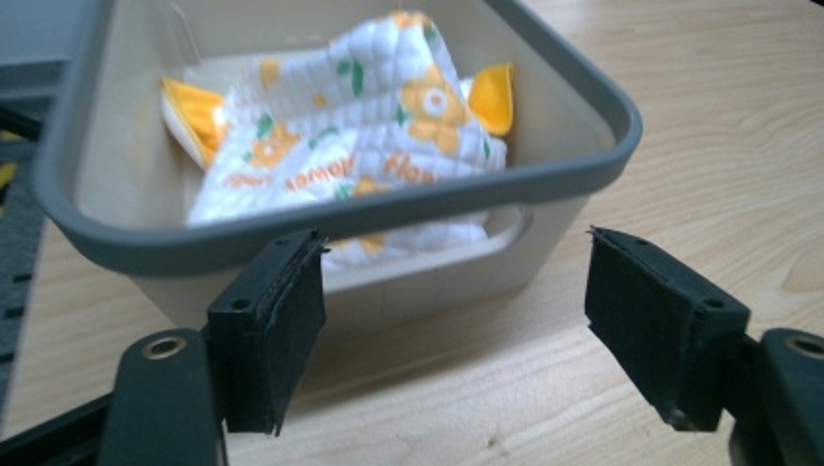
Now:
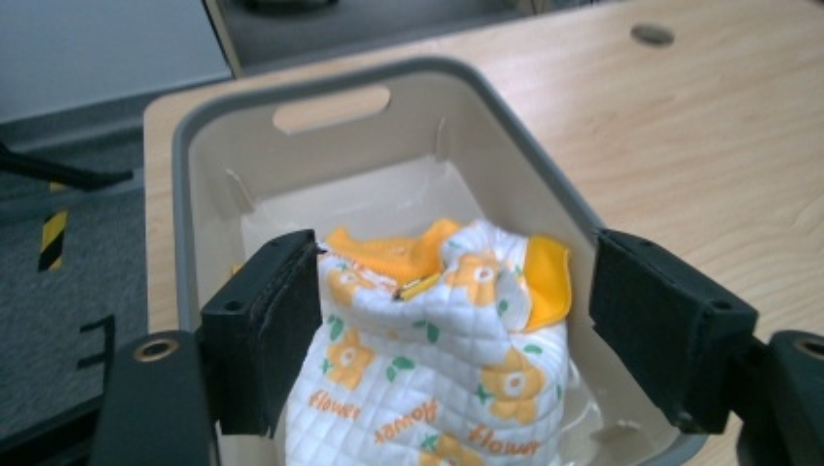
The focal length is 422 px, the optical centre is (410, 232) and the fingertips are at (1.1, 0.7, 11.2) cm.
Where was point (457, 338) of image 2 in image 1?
[380, 66]
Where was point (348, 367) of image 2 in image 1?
[271, 155]
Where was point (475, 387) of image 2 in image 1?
[394, 114]
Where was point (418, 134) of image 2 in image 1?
[381, 6]
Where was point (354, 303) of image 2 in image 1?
[281, 73]
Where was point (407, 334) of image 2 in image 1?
[333, 92]
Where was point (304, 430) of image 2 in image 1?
[212, 202]
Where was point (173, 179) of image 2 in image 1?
out of view
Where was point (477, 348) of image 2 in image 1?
[398, 67]
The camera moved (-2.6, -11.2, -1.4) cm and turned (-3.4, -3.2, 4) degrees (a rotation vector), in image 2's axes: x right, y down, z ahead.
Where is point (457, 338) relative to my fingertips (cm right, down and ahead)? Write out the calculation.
In image 1: (380, 66)
Lens distortion: small
With the camera's turn undone = (380, 66) rotated by (3.4, 3.2, -4) degrees = (391, 39)
Shift in y = 39 - 338 = -299 px
Pixels from centre = 39 - 232 = -193 px
Depth = (focal length * move down - pixels from centre * move ahead) / shift = (422 * (-11.2) - (-193) * (-1.4)) / (-299) = (-4726.4 - 270.2) / (-299) = -4996.6 / (-299) = 16.7 cm
Right of the camera = (x - centre x) * depth / focal length = (457 - 410) * 16.7 / 422 = 1.9 cm
Down from the camera = (y - centre y) * depth / focal length = (338 - 232) * 16.7 / 422 = 4.2 cm
Offset = (right, down, depth) - fingertips = (1.9, 4.2, 16.7) - (1.1, 0.7, 11.2) = (0.8, 3.5, 5.5) cm
Would closing now pinch that exact spot? no
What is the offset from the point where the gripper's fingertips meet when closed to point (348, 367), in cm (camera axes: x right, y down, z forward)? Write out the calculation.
In image 1: (271, 155)
Lens distortion: small
With the camera's turn undone = (271, 155) rotated by (3.4, 3.2, -4) degrees = (289, 139)
Shift in y = 139 - 367 = -228 px
Pixels from centre = 139 - 232 = -93 px
Depth = (focal length * move down - pixels from centre * move ahead) / shift = (422 * (-11.2) - (-93) * (-1.4)) / (-228) = (-4726.4 - 130.2) / (-228) = -4856.6 / (-228) = 21.3 cm
Right of the camera = (x - centre x) * depth / focal length = (348 - 410) * 21.3 / 422 = -3.1 cm
Down from the camera = (y - centre y) * depth / focal length = (367 - 232) * 21.3 / 422 = 6.8 cm
Offset = (right, down, depth) - fingertips = (-3.1, 6.8, 21.3) - (1.1, 0.7, 11.2) = (-4.2, 6.1, 10.1) cm
Would closing now pinch that exact spot? no
